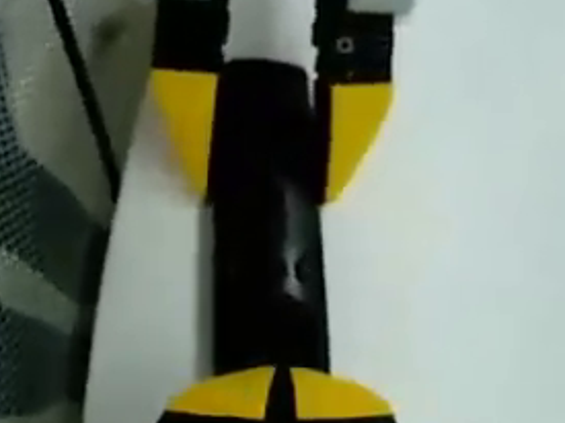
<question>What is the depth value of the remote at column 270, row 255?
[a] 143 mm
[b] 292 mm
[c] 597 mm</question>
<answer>a</answer>
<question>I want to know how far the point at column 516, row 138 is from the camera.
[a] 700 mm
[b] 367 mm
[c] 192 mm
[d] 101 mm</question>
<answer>c</answer>
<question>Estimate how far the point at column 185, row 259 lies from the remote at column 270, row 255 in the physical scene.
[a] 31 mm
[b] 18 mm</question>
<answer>a</answer>
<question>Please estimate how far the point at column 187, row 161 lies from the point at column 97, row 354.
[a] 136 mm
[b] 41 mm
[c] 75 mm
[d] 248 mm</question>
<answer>c</answer>
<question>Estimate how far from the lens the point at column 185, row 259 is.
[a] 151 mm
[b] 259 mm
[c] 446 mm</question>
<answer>a</answer>
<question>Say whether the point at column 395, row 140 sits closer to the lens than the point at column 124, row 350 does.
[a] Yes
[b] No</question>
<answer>b</answer>
